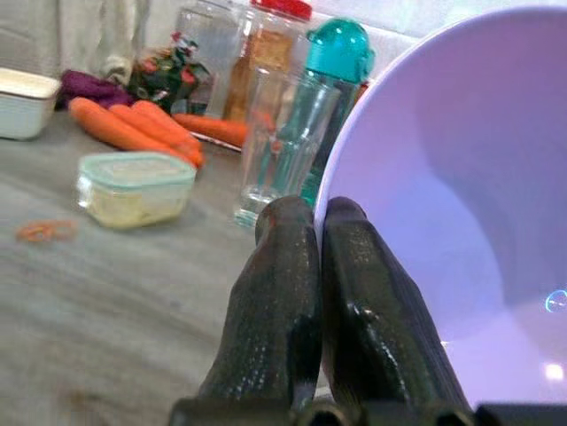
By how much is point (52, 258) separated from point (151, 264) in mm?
61

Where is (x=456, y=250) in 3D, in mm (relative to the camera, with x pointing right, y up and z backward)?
(62, -15, -127)

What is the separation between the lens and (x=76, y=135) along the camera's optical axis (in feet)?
1.485

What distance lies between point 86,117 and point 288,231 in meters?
0.473

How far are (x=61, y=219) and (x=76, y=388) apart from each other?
159mm

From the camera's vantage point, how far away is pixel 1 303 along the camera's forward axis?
191 millimetres

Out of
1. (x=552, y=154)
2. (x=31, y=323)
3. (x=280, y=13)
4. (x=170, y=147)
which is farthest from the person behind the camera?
(x=280, y=13)

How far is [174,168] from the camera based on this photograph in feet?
1.042

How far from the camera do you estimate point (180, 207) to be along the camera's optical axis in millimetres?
317

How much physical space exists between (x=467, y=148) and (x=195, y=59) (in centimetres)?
57.4

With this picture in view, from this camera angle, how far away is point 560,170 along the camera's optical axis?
122 mm

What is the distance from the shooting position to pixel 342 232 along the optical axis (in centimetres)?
7.3

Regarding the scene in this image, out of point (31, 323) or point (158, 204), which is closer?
point (31, 323)

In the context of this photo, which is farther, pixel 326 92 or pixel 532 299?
pixel 326 92

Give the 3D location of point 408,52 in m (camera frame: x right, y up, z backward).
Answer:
(0.027, 0.034, -0.077)

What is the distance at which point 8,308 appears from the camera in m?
0.190

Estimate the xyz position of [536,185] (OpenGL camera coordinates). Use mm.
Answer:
(89, 8, -125)

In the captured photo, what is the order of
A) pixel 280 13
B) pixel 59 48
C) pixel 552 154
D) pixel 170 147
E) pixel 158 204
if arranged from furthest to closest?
pixel 59 48 → pixel 280 13 → pixel 170 147 → pixel 158 204 → pixel 552 154

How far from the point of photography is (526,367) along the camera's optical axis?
130 mm

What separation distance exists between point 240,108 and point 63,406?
0.520 metres

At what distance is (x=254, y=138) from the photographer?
0.336m

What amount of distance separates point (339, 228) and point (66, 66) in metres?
0.940
